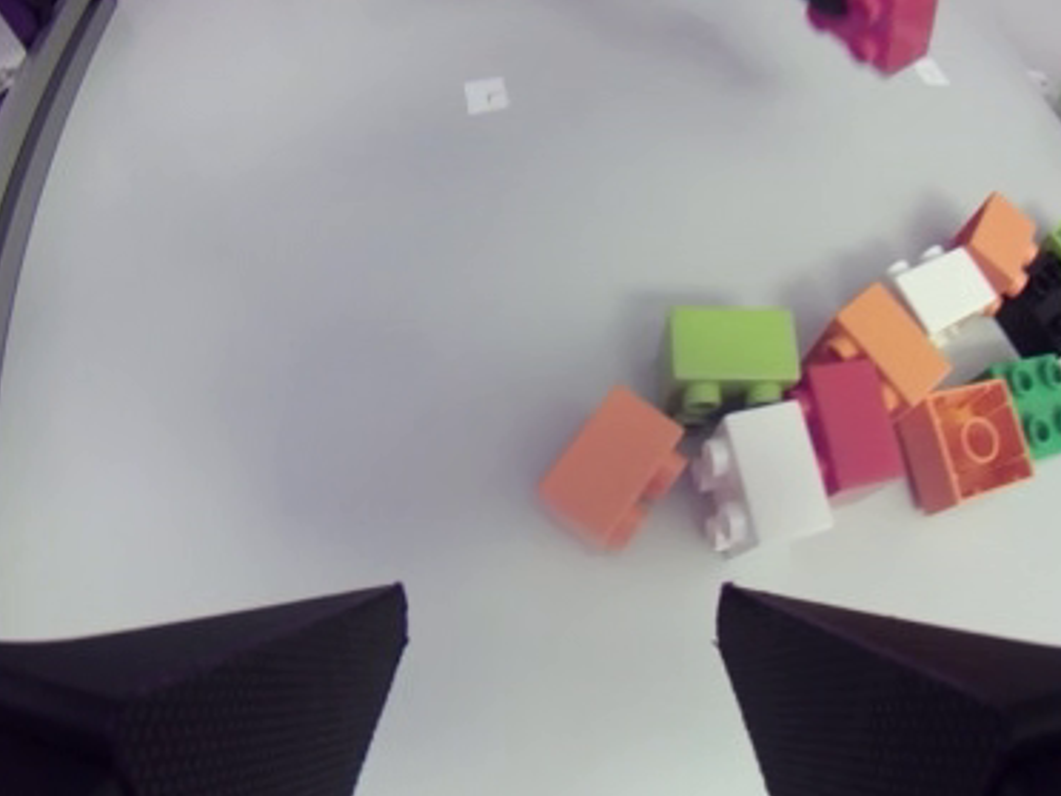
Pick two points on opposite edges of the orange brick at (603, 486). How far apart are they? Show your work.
True span ≈ 3.4 cm
Edge pixels: (571, 529), (661, 411)
Apparent span = √((661 - 571)² + (529 - 411)²) = 148 px
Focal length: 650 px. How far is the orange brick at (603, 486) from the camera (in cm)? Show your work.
Distance = focal length · true span / apparent span = 650 · 3.4 / 148 = 14.9 cm
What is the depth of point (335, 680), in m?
0.082
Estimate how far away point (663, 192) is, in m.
0.204
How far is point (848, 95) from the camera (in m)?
0.221
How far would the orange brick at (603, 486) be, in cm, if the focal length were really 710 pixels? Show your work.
Distance = focal length · true span / apparent span = 710 · 3.4 / 148 = 16.3 cm
